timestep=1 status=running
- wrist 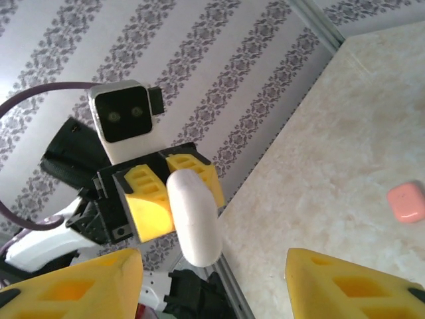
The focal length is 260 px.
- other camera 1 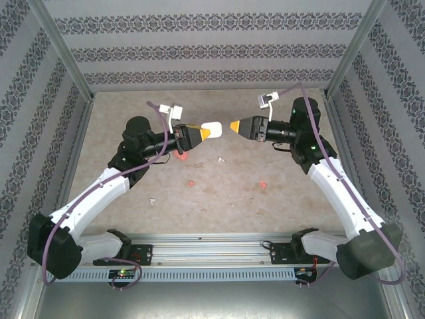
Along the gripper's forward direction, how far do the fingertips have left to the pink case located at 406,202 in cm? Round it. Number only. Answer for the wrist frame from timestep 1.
24

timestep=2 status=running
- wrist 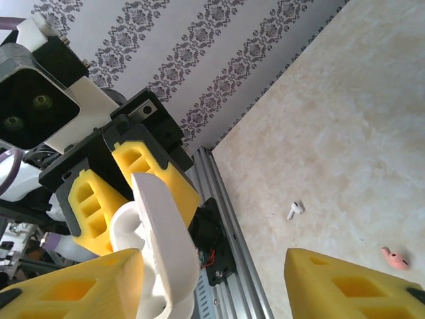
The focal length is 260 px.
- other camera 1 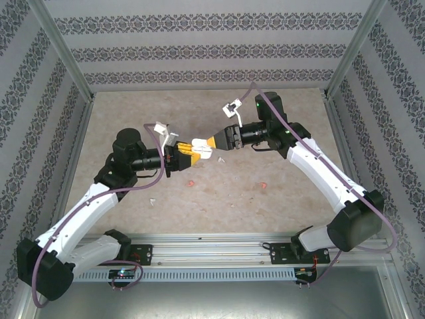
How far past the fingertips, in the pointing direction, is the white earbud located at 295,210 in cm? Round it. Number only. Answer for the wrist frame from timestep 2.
29

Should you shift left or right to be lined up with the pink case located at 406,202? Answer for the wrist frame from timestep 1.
right

